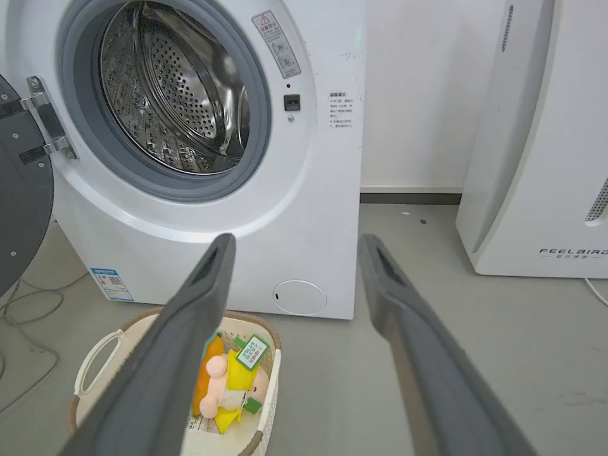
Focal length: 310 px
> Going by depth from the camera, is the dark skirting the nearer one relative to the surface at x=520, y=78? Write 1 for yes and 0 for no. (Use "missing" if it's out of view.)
0
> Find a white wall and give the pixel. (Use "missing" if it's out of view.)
x=412, y=95
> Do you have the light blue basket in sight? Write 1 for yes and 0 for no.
0
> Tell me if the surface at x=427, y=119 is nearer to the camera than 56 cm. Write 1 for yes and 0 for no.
0
